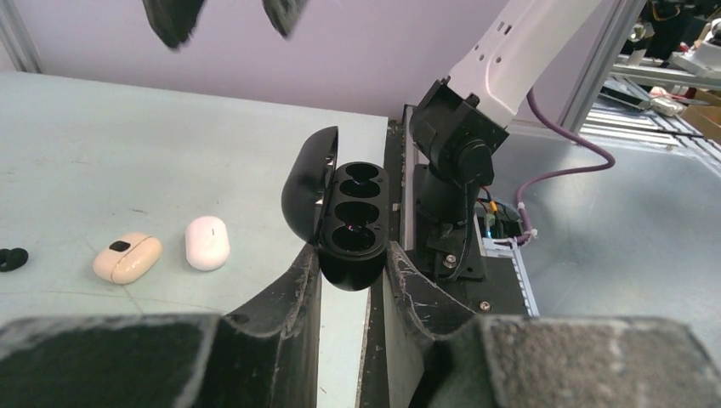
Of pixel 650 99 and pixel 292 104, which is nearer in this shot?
pixel 292 104

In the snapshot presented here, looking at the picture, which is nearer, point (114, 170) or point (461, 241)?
point (461, 241)

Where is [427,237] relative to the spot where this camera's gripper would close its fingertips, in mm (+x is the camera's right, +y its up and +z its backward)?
(72, -18, -247)

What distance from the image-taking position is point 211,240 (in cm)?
35.2

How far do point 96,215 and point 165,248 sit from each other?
0.329ft

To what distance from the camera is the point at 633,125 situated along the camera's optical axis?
2.363 feet

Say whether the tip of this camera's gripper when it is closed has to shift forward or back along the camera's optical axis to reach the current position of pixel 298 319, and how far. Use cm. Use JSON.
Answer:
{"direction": "back", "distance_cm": 7.3}

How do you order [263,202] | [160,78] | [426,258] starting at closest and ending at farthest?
[426,258] → [263,202] → [160,78]

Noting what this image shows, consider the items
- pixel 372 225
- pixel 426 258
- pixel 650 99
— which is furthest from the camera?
pixel 650 99

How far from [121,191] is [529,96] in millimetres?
469

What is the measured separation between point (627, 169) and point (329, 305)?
536 millimetres

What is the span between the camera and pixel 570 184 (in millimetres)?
528

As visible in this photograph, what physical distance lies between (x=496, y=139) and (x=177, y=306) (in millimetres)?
323

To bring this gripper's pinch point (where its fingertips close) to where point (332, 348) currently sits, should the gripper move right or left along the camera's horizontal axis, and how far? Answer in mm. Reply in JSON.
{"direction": "left", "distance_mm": 23}

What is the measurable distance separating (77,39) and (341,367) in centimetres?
76.9

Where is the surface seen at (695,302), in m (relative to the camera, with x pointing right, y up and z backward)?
(0.342, -0.100, -0.372)

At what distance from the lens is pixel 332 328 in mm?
318

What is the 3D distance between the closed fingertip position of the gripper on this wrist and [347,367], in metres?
0.181

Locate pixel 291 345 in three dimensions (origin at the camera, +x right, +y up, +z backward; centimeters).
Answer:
(-1.3, -2.6, -6.7)

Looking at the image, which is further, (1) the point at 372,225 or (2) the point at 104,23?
(2) the point at 104,23

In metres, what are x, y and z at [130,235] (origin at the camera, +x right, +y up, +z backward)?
(-0.224, -0.030, -0.349)

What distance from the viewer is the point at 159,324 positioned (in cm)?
3.4

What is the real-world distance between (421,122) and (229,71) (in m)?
0.469

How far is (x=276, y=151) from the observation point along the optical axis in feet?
1.740

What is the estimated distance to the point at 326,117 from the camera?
0.629m

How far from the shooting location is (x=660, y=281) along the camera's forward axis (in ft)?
1.282

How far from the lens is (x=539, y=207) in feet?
1.565
